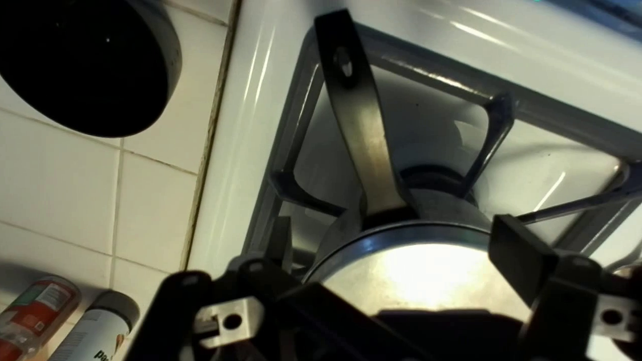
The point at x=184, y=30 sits 23.7 centimeters from the camera.
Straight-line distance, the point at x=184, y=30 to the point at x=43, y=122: 13.6 centimeters.
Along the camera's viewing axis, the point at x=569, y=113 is 24.2 centimeters out.
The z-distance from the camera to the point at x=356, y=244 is 19.8 centimeters.
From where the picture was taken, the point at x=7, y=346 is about 29.5 centimeters away.
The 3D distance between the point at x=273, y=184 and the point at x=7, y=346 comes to 24.9 centimeters.
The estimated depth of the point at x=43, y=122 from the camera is 27.7 centimeters.
